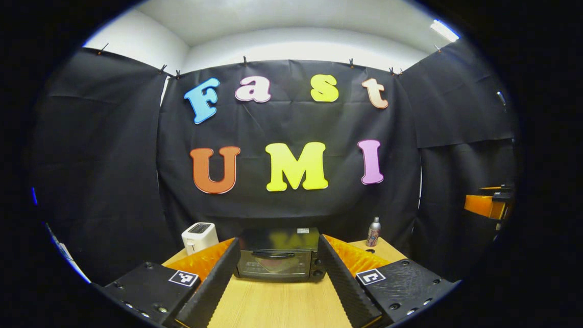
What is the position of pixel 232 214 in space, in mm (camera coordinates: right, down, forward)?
(-307, 297, 770)

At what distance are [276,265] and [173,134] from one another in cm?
93.8

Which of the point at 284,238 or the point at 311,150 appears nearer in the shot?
the point at 284,238

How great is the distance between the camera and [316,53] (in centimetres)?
95.0

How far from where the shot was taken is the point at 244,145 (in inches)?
33.67

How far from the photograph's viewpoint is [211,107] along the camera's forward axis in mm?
850

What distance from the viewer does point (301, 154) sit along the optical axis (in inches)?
34.41

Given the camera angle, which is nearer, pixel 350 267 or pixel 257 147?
pixel 350 267

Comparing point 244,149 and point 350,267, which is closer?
point 350,267

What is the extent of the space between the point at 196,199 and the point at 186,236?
11.81 inches

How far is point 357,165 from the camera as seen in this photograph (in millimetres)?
866

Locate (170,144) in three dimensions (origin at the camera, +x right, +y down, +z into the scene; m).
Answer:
(-0.698, -0.139, 0.754)

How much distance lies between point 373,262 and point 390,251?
2.413ft

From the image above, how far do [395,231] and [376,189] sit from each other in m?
0.384

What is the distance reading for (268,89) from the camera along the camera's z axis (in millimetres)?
891

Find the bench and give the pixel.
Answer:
[282, 308]

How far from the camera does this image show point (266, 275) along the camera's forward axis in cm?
44.1

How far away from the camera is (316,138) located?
2.935 feet
